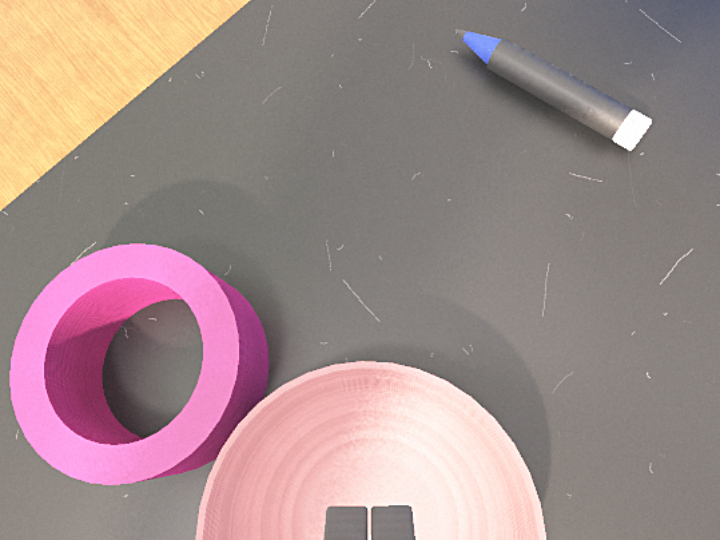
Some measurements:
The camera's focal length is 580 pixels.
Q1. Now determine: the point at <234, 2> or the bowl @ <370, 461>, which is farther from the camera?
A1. The point at <234, 2>.

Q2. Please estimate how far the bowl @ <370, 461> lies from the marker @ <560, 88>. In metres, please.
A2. 0.216 m.

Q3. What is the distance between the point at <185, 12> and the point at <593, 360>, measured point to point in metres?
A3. 1.385 m.

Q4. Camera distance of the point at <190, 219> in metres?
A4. 0.331 m.

